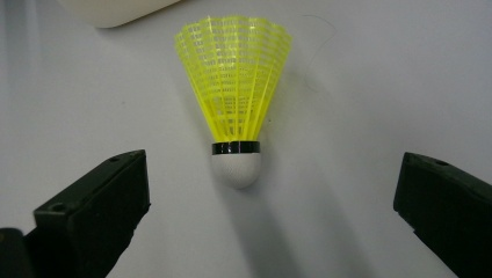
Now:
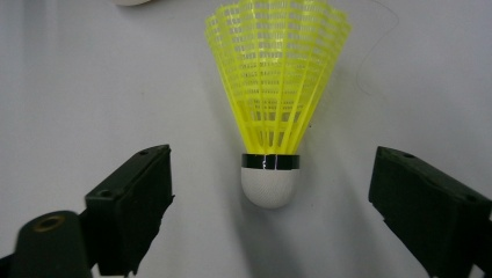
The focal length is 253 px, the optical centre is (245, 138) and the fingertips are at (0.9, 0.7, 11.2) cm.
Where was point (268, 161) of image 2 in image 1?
[232, 147]
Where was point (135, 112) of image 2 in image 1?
[116, 121]
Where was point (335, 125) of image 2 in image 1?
[290, 118]
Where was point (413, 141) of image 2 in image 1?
[362, 132]
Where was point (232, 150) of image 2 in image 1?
[205, 144]
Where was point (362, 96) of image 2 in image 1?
[310, 93]
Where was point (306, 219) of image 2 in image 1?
[270, 197]
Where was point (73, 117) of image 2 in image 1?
[59, 128]
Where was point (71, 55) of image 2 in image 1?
[55, 73]
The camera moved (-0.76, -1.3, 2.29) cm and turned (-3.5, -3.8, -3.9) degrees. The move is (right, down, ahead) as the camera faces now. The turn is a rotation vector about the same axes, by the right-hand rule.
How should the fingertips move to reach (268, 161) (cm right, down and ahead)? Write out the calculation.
Match in image 1: (232, 147)
Lens distortion: small
With the camera's turn undone = (232, 147) rotated by (3.5, 3.8, 3.9) degrees = (249, 131)
Parallax in y = 131 − 161 = -30 px
Pixels from centre = 131 − 138 = -7 px
Depth = (focal length × move down − pixels from centre × move ahead) / parallax = (253 × (-1.3) − (-7) × 2.29) / (-30) = (-328.9 − (-16.03)) / (-30) = -312.87 / (-30) = 10.4 cm
Right of the camera = (x − centre x) × depth / focal length = (268 − 245) × 10.4 / 253 = 0.9 cm
Down from the camera = (y − centre y) × depth / focal length = (161 − 138) × 10.4 / 253 = 0.9 cm
From the fingertips = (right, down, depth) − fingertips = (0.9, 0.9, 10.4) − (0.9, 0.7, 11.2) = (0.0, 0.2, -0.8) cm
Is that point where the fingertips would close? yes
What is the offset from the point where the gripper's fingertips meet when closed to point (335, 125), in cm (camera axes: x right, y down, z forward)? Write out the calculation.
Match in image 1: (290, 118)
Lens distortion: small
With the camera's turn undone = (290, 118) rotated by (3.5, 3.8, 3.9) degrees = (310, 106)
Parallax in x = 310 − 335 = -25 px
Pixels from centre = 310 − 245 = 65 px
Depth = (focal length × move right − pixels from centre × move ahead) / parallax = (253 × (-0.76) − 65 × 2.29) / (-25) = (-192.28 − 148.85) / (-25) = -341.13 / (-25) = 13.6 cm
Right of the camera = (x − centre x) × depth / focal length = (335 − 245) × 13.6 / 253 = 4.8 cm
Down from the camera = (y − centre y) × depth / focal length = (125 − 138) × 13.6 / 253 = -0.7 cm
From the fingertips = (right, down, depth) − fingertips = (4.8, -0.7, 13.6) − (0.9, 0.7, 11.2) = (3.9, -1.4, 2.4) cm
Is that point where the fingertips would close? no
